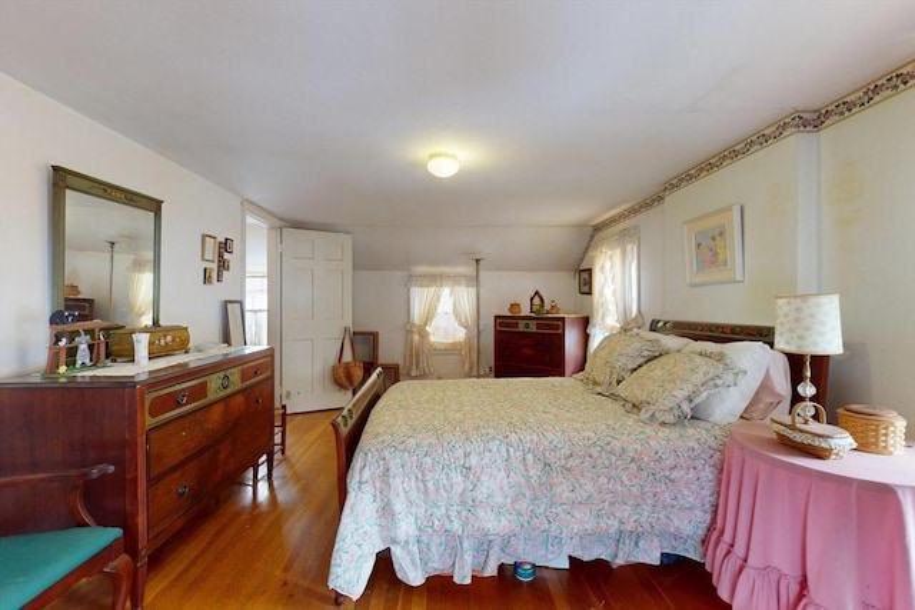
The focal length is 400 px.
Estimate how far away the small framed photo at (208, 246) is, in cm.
300.2
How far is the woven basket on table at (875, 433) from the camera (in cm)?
140.1
